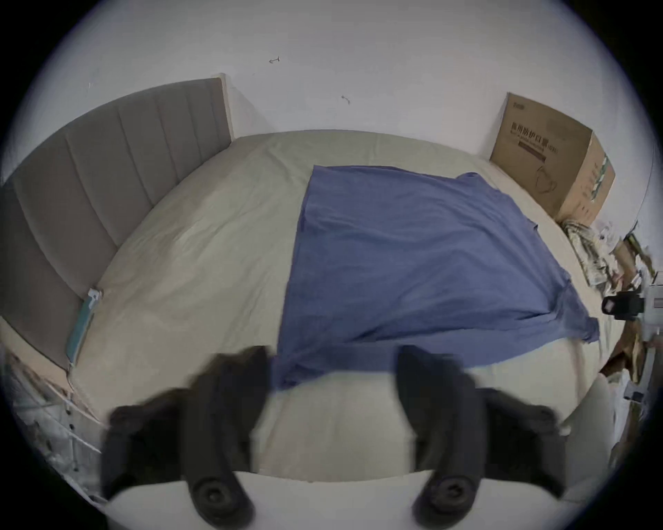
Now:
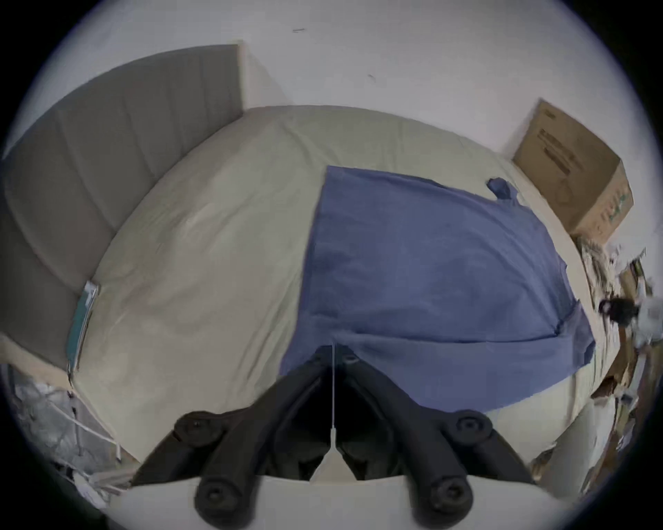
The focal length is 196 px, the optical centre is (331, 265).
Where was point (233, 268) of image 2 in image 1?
[221, 267]
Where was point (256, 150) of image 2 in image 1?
[242, 174]
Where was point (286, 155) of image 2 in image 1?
[269, 175]
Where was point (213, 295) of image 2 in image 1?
[203, 290]
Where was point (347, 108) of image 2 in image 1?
[326, 130]
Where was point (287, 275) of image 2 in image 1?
[267, 268]
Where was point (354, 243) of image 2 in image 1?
[327, 238]
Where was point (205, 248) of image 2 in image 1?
[198, 254]
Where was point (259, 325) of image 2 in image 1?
[242, 311]
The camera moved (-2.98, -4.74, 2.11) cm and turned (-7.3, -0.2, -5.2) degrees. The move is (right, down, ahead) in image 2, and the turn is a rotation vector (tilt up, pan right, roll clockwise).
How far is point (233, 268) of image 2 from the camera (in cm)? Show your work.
Same point in image 1: (221, 267)
Lens distortion: too large to triangulate
Estimated depth ~ 23.0 cm
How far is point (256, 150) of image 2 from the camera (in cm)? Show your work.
Same point in image 1: (242, 174)
Lens distortion: too large to triangulate
Estimated depth ~ 41.5 cm
